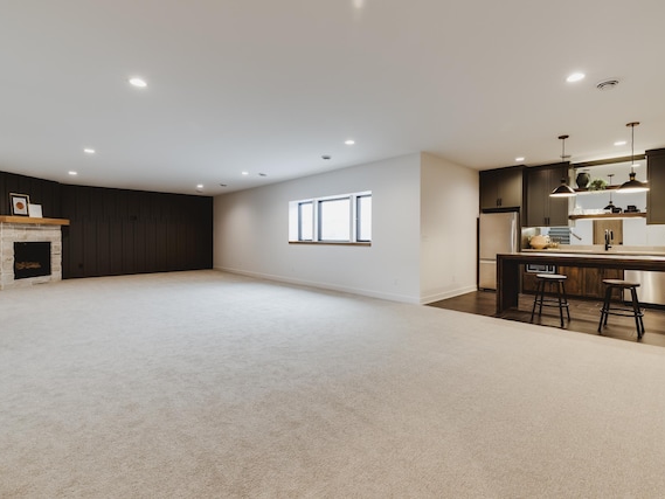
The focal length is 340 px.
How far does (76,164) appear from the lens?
22.5 ft

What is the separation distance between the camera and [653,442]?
72.9 inches

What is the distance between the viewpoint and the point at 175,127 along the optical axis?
458 centimetres

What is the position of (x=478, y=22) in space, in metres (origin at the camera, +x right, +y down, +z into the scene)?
(0.98, -1.52, 2.27)

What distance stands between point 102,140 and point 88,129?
2.02 ft

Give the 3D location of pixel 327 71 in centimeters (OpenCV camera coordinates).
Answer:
(-4, -155, 301)

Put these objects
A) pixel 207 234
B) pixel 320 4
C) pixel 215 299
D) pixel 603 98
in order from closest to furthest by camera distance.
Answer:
pixel 320 4 < pixel 603 98 < pixel 215 299 < pixel 207 234

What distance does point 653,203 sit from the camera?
5344mm

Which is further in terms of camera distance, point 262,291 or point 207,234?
point 207,234

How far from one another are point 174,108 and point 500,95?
3486 millimetres

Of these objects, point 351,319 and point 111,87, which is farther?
point 351,319

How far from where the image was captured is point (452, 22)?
2280mm

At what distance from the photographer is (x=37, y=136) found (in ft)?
16.4

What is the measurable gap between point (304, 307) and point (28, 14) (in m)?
4.29

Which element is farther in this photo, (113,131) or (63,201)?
(63,201)

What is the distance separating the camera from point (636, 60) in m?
2.68

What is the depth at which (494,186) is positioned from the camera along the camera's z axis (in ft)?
23.1

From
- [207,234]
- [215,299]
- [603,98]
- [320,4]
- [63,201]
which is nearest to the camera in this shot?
[320,4]

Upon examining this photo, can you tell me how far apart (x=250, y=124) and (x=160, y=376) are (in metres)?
3.07

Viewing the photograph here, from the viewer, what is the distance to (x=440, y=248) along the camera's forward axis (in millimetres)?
6166

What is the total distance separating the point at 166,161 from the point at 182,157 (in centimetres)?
61

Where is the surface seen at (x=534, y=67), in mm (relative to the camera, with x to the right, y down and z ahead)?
(1708, -1537, 2836)

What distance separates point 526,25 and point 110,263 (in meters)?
11.0
